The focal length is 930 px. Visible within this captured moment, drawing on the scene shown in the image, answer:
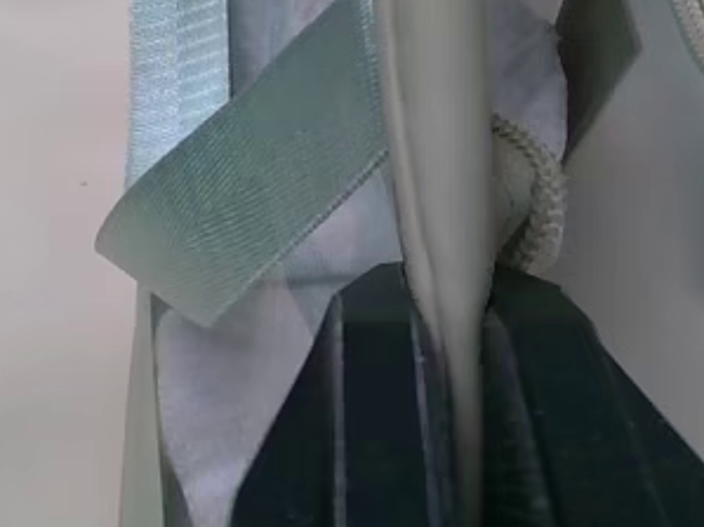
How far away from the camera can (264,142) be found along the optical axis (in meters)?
0.120

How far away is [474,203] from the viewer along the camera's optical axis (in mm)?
78

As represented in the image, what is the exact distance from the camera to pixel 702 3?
0.092m

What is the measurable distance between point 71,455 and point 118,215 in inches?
3.41

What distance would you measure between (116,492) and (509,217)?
0.144m

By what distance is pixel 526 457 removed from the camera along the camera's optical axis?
0.216ft

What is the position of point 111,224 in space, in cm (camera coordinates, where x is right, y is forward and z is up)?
(-3.8, 14.5, 0.6)

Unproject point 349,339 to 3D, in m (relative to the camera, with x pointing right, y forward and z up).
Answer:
(0.000, 0.072, -0.006)

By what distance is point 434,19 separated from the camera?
0.079m

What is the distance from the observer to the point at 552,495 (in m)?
0.063

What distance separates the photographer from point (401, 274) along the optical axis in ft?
0.266

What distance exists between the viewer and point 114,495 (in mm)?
206

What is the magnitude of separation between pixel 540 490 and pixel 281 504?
0.058 ft

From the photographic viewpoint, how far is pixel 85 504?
20.4 cm

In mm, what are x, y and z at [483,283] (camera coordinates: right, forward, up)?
(11, 77, -2)
